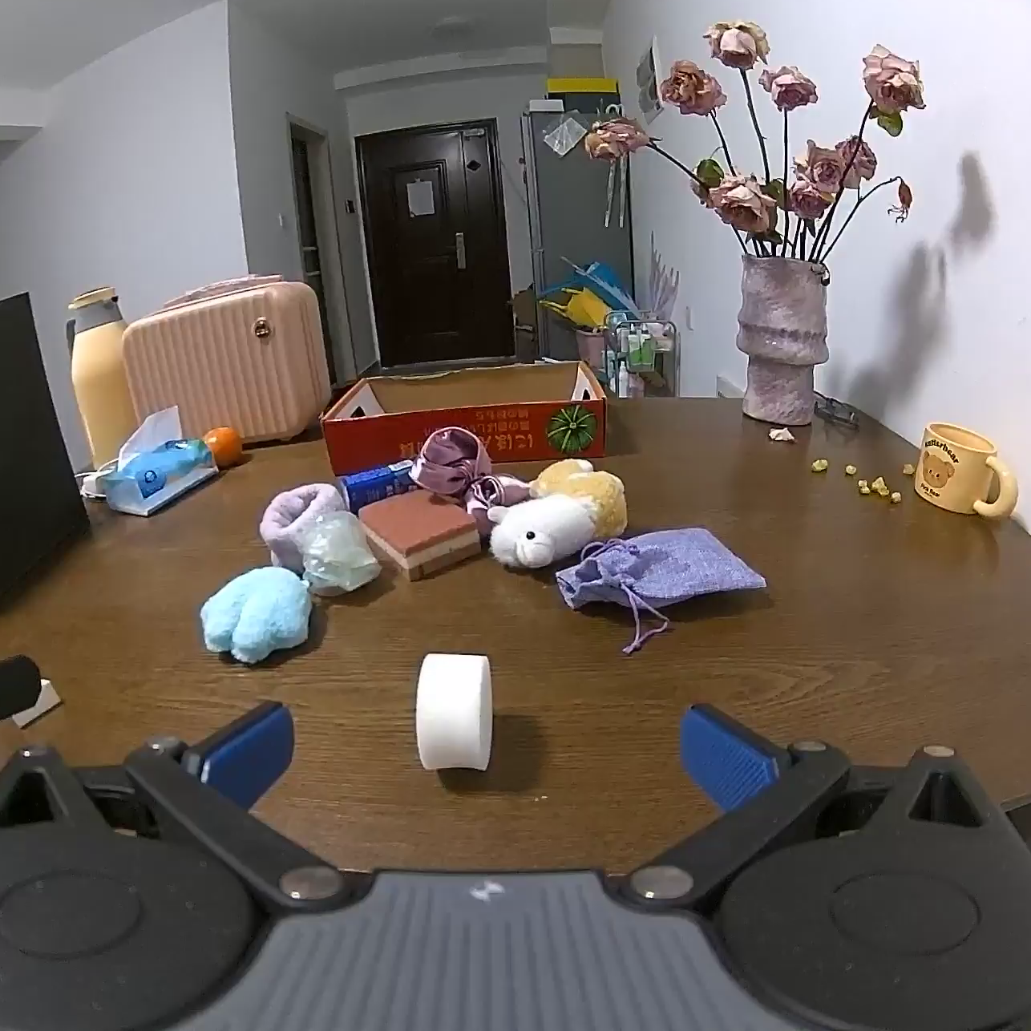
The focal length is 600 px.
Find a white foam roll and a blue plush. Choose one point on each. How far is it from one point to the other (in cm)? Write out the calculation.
White foam roll: at (454, 711), depth ≈ 28.0 cm
Blue plush: at (257, 615), depth ≈ 40.4 cm
Gap in the image plane ≈ 15.3 cm
Depth gap = 40.4 - 28.0 = 12.4 cm
Total distance = √(gap in the image plane² + depth gap²) = √(15.3² + 12.4²) = 19.7 cm
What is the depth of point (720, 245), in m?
1.537
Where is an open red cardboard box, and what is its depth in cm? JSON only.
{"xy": [381, 441], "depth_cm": 68.6}
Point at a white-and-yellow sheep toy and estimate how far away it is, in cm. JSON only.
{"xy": [556, 519], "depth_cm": 46.7}
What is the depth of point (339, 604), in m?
0.465
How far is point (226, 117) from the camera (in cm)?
219.4
